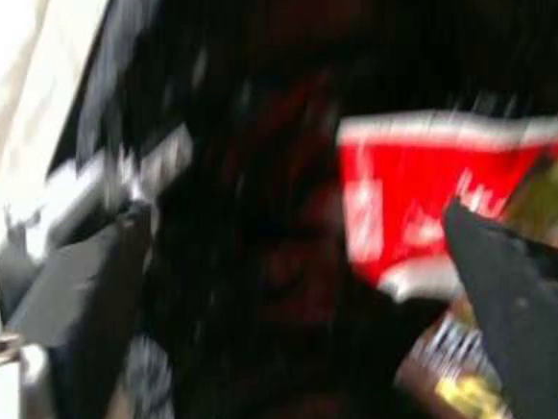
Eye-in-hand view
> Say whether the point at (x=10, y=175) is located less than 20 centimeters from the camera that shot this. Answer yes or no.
No.
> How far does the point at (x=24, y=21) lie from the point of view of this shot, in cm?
33.1 centimeters or so.
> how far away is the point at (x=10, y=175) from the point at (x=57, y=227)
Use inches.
They're about 7.7 inches apart.
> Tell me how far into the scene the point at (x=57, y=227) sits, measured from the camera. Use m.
0.199 meters.
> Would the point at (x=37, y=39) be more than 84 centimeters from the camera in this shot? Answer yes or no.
No.
